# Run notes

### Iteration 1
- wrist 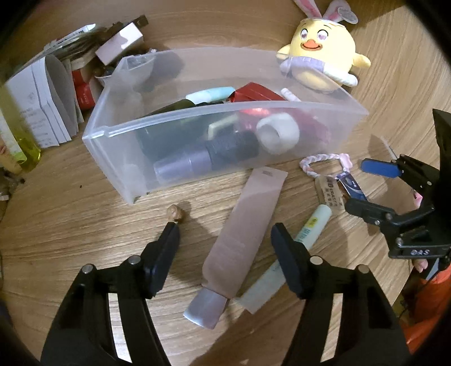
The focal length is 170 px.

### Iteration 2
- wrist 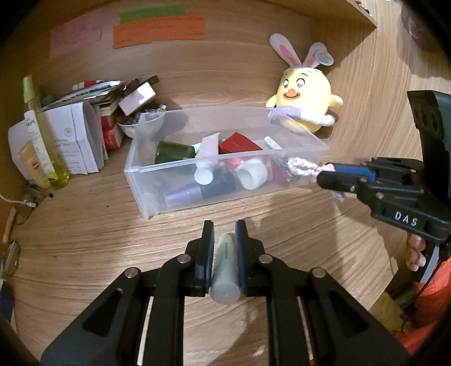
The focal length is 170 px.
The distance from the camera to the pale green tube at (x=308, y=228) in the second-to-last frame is 120 millimetres.
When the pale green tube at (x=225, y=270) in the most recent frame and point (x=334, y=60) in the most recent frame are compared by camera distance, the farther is point (x=334, y=60) in the most recent frame.
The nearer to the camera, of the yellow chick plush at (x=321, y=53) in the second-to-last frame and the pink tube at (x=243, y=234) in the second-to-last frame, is the pink tube.
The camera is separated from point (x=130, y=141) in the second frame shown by 331 millimetres.
